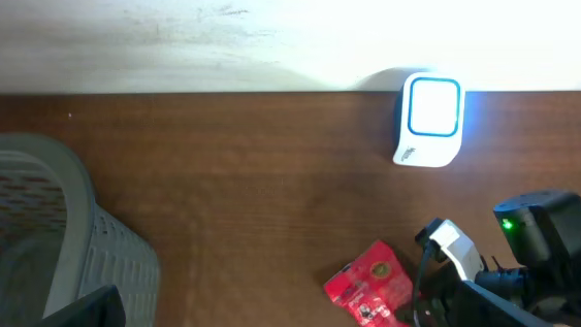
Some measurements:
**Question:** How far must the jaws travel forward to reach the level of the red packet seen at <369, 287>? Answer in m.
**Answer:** The red packet seen at <369, 287>: 0.277 metres.

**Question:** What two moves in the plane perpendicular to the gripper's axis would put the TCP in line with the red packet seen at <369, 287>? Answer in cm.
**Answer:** Shift 10.9 centimetres to the right and 25.6 centimetres down.

